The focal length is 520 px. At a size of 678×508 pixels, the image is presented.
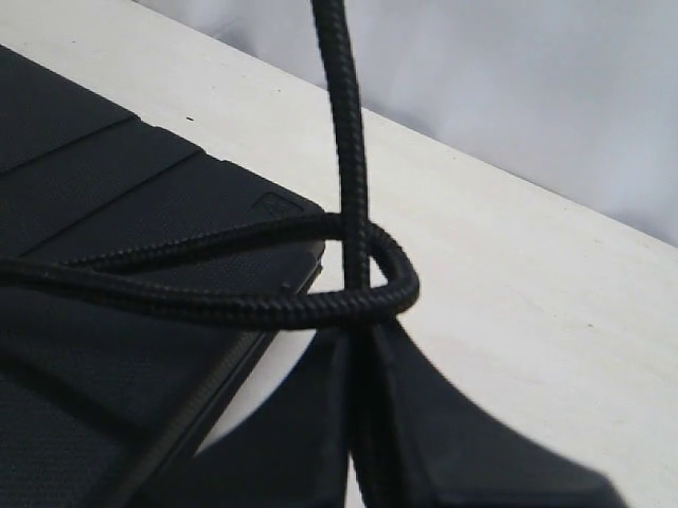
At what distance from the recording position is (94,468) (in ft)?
0.452

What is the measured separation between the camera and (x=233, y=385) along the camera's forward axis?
0.195 metres

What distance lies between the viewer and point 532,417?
10.38 inches

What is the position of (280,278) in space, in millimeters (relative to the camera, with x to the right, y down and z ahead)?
(-24, 19, 218)

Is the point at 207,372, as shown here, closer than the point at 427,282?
Yes

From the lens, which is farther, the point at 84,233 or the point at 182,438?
the point at 84,233

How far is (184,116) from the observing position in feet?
1.298

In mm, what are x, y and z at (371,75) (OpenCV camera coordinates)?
(31, -150, 495)

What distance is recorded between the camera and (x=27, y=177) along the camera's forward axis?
0.686 ft

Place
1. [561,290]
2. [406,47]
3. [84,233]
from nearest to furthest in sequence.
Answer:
[84,233] < [561,290] < [406,47]

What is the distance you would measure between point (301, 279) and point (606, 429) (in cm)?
18.0

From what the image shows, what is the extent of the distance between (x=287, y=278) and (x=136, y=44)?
35.0 cm

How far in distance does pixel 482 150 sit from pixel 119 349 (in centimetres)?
39.6

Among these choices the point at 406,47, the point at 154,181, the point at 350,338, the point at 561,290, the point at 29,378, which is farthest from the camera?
the point at 406,47

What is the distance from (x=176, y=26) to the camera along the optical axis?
529 mm

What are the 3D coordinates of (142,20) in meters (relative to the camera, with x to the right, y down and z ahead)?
(-0.192, -0.209, 0.516)

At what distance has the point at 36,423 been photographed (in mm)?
142

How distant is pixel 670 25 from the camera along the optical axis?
1.268 ft

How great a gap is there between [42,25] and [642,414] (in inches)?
20.46

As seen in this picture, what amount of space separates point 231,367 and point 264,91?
13.32 inches

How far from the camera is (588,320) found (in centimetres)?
34.1

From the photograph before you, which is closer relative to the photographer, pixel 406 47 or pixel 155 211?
pixel 155 211
